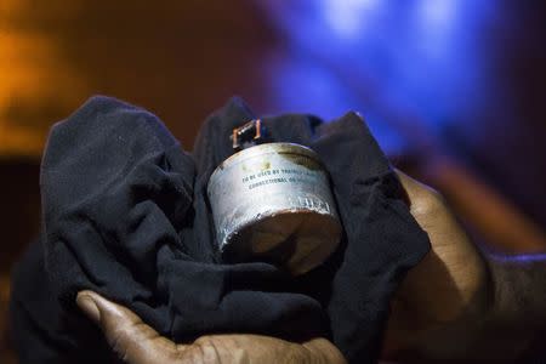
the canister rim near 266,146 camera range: 45.7 cm
